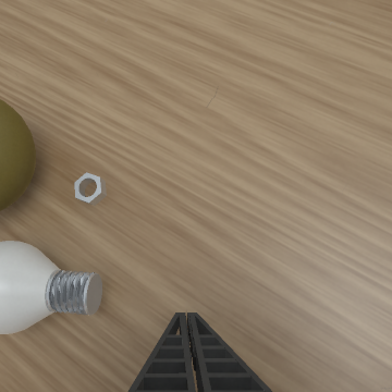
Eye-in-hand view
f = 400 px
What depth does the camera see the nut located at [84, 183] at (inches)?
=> 7.2 inches
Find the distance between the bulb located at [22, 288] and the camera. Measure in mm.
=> 144 millimeters
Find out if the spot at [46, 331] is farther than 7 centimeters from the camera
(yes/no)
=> yes
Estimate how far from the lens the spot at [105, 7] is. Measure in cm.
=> 20.9 centimeters
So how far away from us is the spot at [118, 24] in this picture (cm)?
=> 20.5 centimeters
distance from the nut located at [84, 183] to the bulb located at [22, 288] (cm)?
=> 5.7 centimeters
